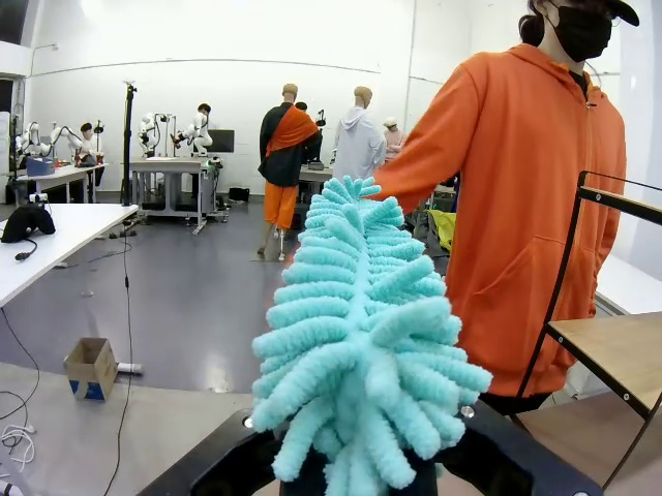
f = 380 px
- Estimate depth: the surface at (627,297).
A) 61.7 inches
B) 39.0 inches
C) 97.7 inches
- B) 39.0 inches
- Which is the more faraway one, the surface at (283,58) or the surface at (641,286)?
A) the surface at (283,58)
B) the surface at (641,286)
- A) the surface at (283,58)
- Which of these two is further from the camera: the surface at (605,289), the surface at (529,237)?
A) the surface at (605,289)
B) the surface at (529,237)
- A) the surface at (605,289)
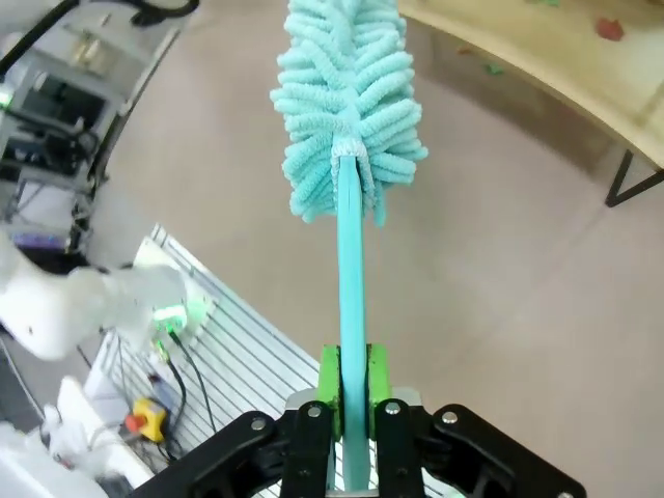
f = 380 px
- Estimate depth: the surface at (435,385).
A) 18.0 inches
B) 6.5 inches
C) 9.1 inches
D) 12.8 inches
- A) 18.0 inches
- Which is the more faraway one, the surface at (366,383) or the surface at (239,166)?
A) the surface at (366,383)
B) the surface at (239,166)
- B) the surface at (239,166)
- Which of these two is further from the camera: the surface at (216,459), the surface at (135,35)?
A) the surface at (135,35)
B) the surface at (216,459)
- A) the surface at (135,35)
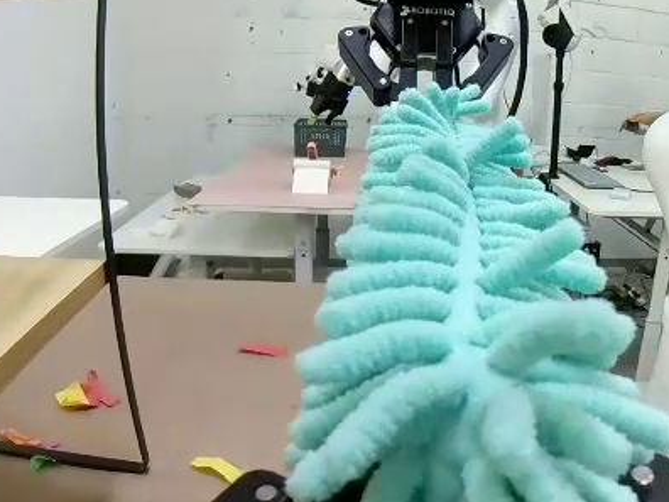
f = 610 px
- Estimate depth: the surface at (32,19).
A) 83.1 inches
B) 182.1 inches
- A) 83.1 inches
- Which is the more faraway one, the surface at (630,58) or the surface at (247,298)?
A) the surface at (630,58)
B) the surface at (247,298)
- A) the surface at (630,58)
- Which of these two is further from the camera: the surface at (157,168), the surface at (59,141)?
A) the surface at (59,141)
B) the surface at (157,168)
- B) the surface at (157,168)
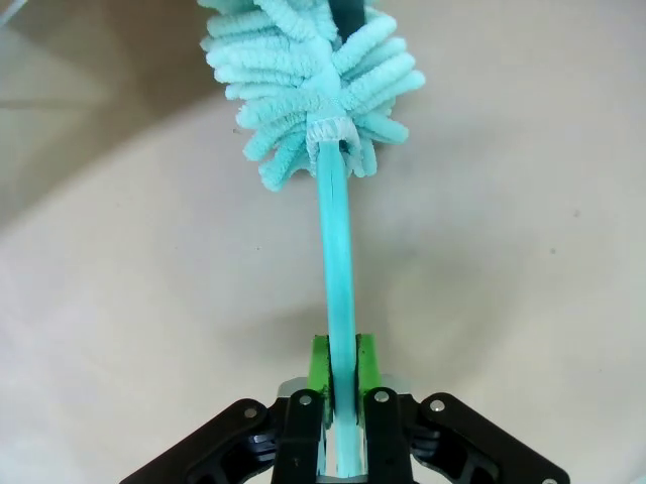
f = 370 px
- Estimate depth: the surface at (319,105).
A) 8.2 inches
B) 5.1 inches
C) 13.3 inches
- B) 5.1 inches
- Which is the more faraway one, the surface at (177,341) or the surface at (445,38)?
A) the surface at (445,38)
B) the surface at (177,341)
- B) the surface at (177,341)
